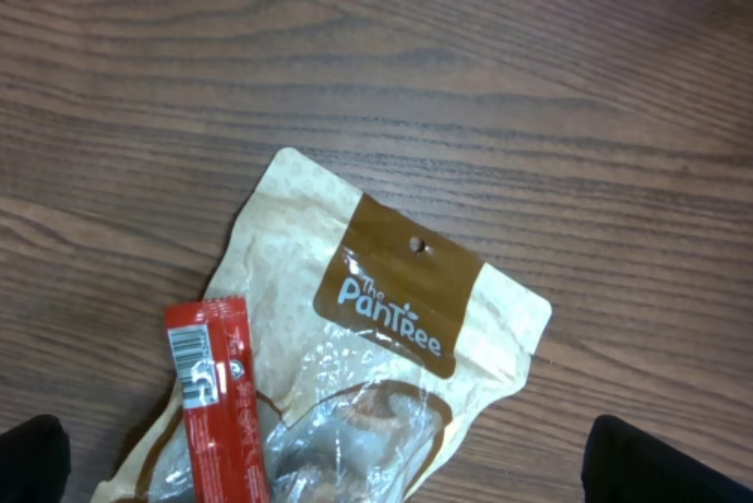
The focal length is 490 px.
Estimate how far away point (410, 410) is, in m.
0.211
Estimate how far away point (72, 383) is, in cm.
21.4
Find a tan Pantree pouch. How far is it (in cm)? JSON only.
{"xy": [398, 328], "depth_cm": 20.7}
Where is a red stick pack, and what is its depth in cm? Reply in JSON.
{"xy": [207, 325], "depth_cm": 19.9}
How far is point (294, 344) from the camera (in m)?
0.202
